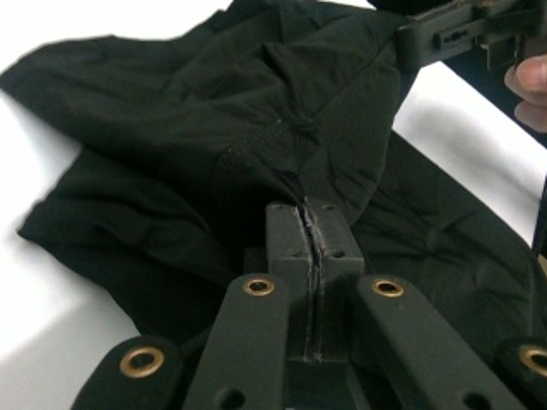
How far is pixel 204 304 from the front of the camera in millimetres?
145

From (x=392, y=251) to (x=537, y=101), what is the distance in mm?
144

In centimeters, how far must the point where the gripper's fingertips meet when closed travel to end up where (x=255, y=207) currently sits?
2.6

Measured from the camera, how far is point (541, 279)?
25.2 centimetres

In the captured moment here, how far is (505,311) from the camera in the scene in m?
0.217

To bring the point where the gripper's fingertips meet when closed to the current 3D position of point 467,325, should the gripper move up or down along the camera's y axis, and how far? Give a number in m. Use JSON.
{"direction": "down", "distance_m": 0.057}

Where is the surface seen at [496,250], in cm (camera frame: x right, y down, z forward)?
(14.5, 2.9, 24.2)

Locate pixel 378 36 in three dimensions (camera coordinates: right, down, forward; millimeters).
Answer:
(59, -95, 210)

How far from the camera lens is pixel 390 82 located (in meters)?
0.204

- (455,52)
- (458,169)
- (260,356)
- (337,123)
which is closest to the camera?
(260,356)

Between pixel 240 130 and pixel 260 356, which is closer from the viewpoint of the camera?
pixel 260 356

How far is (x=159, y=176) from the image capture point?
0.154 metres

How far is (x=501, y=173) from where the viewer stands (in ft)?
1.018

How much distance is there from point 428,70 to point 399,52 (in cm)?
17.3

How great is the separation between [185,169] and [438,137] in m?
0.228

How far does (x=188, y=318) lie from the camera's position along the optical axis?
0.142 meters

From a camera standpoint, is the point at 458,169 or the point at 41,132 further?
the point at 458,169

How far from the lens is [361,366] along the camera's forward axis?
0.072 m

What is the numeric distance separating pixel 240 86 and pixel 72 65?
0.274 feet

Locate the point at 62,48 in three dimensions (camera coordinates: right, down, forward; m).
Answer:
(-0.107, -0.079, 0.185)

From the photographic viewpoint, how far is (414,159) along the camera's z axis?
25.8 cm

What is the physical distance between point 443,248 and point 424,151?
0.280ft

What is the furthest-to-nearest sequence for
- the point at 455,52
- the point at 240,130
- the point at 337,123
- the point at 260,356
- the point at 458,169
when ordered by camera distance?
1. the point at 458,169
2. the point at 455,52
3. the point at 337,123
4. the point at 240,130
5. the point at 260,356

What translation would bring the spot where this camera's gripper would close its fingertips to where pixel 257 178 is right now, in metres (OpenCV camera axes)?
(-0.013, -0.017, 0.015)

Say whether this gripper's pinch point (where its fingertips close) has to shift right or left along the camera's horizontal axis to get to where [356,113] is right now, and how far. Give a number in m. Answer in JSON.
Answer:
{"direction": "right", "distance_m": 0.034}

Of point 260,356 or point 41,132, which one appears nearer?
point 260,356

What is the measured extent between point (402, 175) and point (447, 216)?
0.038m
